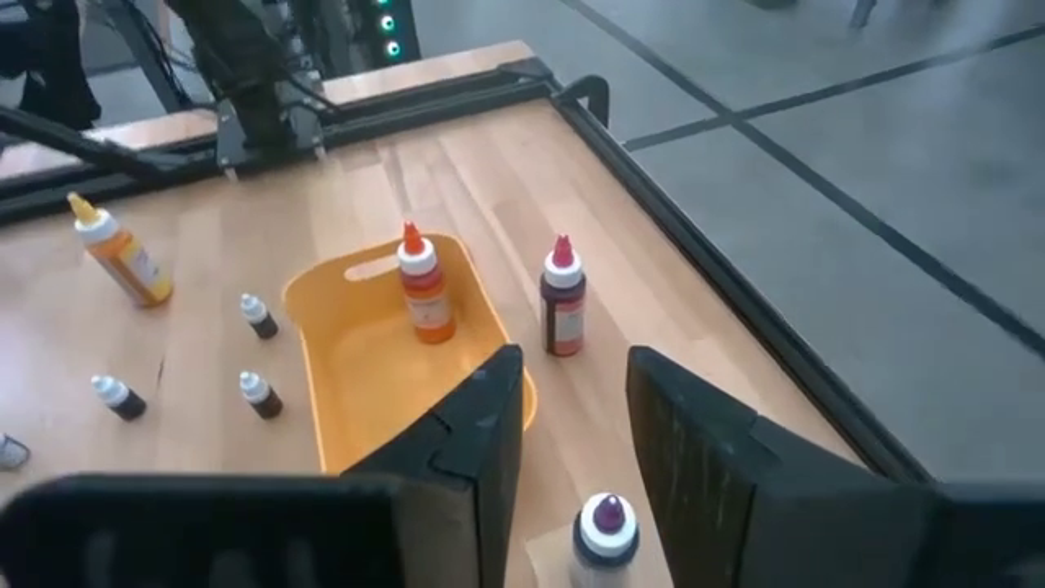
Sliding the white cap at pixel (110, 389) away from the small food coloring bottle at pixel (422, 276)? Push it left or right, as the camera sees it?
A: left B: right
A
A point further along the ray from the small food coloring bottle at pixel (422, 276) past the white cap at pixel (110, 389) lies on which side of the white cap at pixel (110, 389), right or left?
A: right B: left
B
